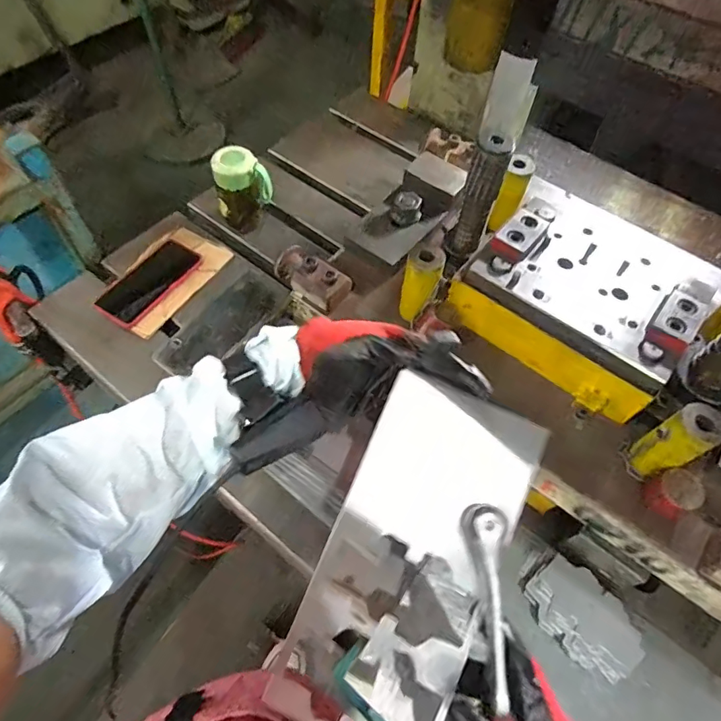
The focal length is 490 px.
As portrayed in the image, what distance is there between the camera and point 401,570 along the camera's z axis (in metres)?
0.567

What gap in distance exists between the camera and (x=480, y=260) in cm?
53.9

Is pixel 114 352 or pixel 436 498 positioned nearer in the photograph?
pixel 436 498

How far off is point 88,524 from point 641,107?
1.952 m

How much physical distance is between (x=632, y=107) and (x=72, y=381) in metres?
1.840

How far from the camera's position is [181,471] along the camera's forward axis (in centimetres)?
34.4

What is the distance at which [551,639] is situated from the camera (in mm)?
529

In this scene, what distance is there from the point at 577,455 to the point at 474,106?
28.80 inches

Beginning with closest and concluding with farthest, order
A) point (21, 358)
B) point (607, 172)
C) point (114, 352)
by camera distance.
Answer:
point (114, 352) < point (21, 358) < point (607, 172)

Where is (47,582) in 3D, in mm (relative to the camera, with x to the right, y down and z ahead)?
(-170, 121, 267)

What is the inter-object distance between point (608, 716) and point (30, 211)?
116.8 cm

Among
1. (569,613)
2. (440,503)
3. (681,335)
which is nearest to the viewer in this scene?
(440,503)

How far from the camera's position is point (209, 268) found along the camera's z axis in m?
0.785

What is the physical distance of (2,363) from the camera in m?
1.098

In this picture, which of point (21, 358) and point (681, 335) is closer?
point (681, 335)

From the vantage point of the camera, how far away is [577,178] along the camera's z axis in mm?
1246

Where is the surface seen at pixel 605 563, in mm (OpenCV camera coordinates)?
(267, 221, 535)

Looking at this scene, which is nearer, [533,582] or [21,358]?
[533,582]

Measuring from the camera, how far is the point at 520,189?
631 mm

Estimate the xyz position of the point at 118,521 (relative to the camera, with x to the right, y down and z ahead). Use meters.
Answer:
(-0.160, 0.106, 0.325)

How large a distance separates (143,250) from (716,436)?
0.811m

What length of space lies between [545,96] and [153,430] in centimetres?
188.5

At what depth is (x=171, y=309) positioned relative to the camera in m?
0.751
